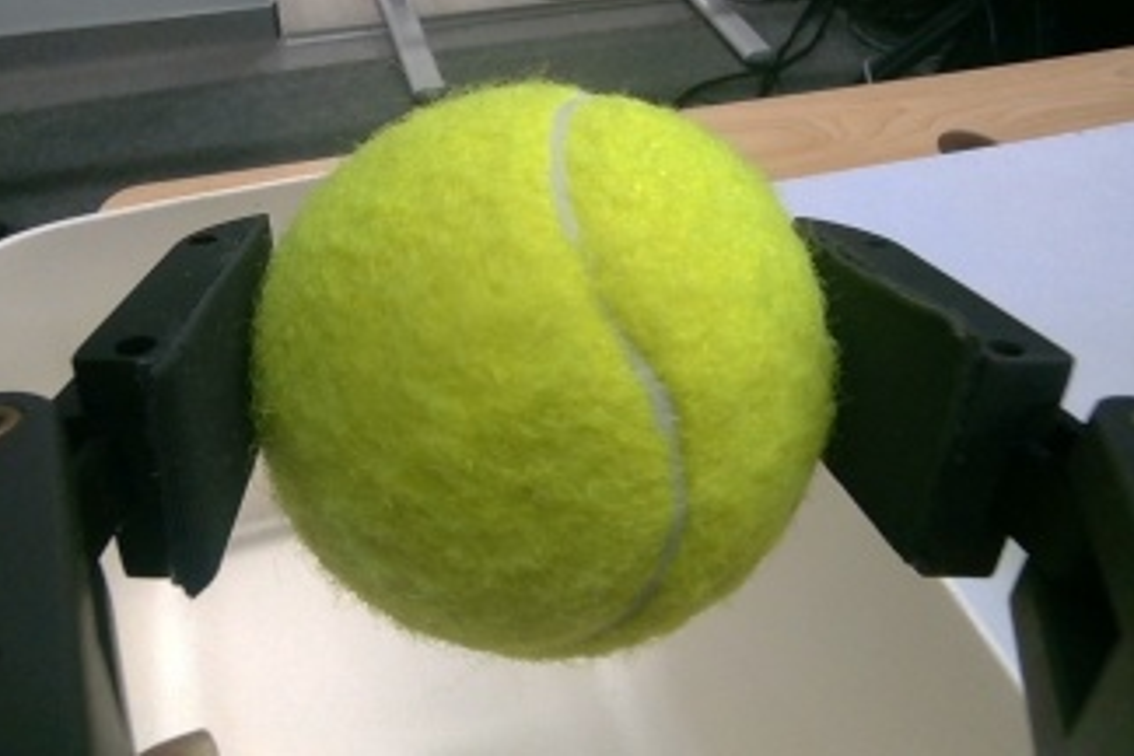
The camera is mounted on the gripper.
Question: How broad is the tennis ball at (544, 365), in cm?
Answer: roughly 7.0 centimeters

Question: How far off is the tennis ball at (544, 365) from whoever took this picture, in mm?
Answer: It's roughly 74 millimeters from the lens.

